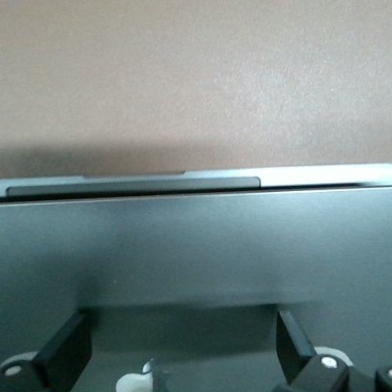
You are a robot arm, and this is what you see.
### Sideways move to line up with the lid at pixel [203, 246], please. Answer in centimeters.
Right by 0.9 cm

